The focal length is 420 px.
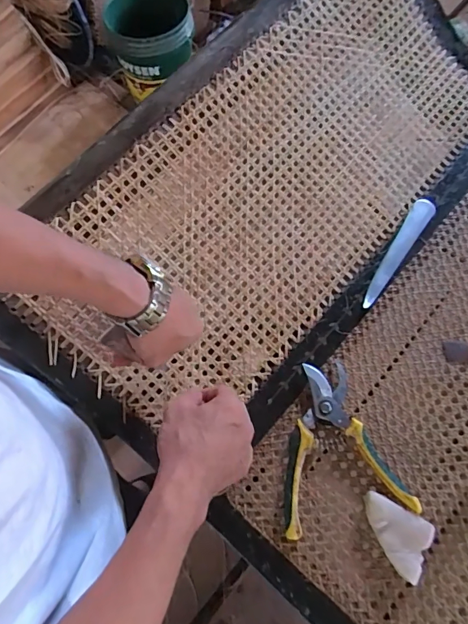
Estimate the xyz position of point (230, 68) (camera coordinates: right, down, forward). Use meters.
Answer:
(-0.004, -0.304, 0.526)

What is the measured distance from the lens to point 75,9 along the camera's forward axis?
151.2 centimetres

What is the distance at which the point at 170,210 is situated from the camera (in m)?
0.500

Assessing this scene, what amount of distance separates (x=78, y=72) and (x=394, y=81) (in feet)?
4.809

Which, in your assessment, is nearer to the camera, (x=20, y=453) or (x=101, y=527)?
(x=20, y=453)

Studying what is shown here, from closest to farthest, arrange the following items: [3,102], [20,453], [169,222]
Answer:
[20,453] → [169,222] → [3,102]

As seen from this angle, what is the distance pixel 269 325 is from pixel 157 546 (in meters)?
0.281

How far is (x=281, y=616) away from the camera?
3.391 ft

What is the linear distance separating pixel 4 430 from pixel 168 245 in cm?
27.9

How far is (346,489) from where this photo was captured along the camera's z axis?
46.2cm

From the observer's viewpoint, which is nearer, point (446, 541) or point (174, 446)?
point (174, 446)

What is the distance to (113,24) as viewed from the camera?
147.4 cm

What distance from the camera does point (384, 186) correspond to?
1.892ft

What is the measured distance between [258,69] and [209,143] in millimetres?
119

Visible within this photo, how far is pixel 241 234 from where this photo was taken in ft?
1.720

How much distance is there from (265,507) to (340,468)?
94 millimetres

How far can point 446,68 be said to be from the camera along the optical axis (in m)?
0.632

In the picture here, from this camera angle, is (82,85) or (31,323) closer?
(31,323)

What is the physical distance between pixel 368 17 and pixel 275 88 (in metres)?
0.185

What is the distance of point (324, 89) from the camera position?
1.850 feet

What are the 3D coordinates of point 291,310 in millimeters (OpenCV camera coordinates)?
(73, -3, 532)

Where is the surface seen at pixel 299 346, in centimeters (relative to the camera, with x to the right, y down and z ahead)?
(8.3, 4.4, 53.1)

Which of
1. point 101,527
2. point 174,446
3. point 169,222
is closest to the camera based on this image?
point 174,446
